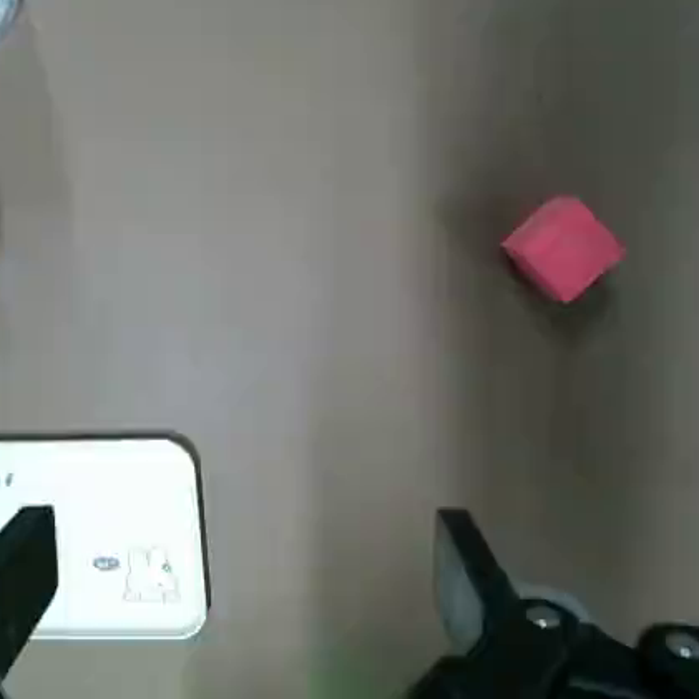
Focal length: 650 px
**Question:** left shift needed to align gripper with the red foam block at [562, 248]?
1: No
2: Yes
**Answer:** 1

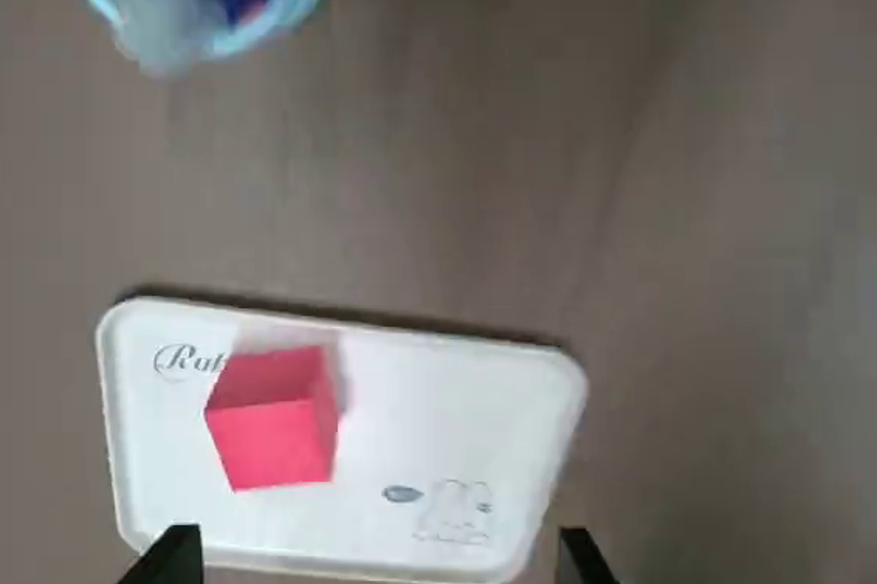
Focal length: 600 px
**Question:** left shift needed to align gripper with the red foam block at [271, 417]?
1: No
2: Yes
**Answer:** 2

